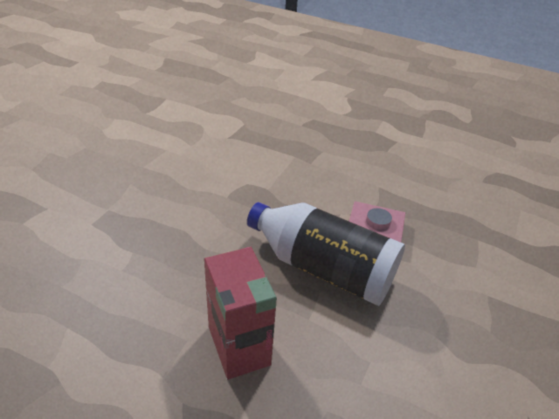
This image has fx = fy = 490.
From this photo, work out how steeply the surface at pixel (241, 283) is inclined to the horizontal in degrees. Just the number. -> 0
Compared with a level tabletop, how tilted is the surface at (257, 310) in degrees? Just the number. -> 90
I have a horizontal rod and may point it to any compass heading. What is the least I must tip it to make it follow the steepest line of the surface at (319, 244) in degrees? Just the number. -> 47
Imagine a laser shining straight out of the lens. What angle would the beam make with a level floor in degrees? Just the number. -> 41
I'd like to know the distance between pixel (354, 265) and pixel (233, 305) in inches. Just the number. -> 6
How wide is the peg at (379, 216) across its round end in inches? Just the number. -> 1
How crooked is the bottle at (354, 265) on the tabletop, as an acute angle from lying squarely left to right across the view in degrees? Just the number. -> 30
